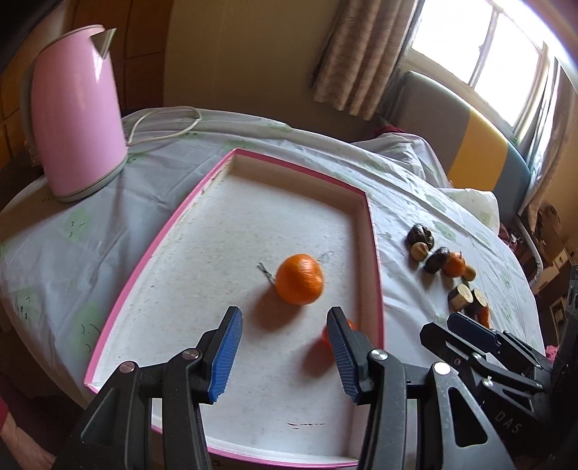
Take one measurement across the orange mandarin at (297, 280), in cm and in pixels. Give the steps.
True size: about 3.9 cm
Opposite edges: (273, 286), (323, 274)
Apparent size = sqrt((323 - 273)^2 + (286 - 274)^2) = 51 px
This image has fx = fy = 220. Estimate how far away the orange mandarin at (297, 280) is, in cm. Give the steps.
Distance = focal length * true size / apparent size = 220 * 3.9 / 51 = 16.8 cm
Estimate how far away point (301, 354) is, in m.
0.16
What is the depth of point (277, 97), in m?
1.06
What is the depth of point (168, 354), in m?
0.13
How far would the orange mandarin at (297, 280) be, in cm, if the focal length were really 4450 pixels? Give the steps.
Distance = focal length * true size / apparent size = 4450 * 3.9 / 51 = 340.3 cm
